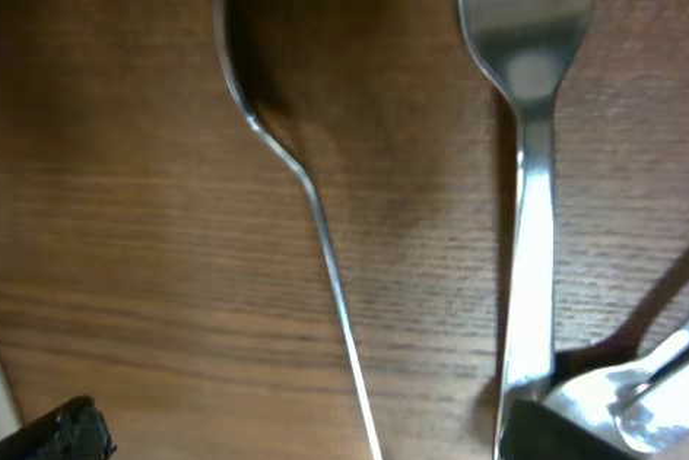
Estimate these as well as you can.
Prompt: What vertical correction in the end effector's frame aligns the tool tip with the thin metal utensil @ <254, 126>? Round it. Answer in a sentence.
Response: Move 2 inches up.

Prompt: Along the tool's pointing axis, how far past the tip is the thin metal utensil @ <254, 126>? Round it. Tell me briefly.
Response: 2 inches ahead.

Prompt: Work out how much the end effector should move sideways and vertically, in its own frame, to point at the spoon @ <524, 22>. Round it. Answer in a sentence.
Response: You'd move 2 inches right and 3 inches up.

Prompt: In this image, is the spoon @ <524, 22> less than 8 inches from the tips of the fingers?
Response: yes

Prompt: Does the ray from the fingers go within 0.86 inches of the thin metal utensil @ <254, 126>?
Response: no

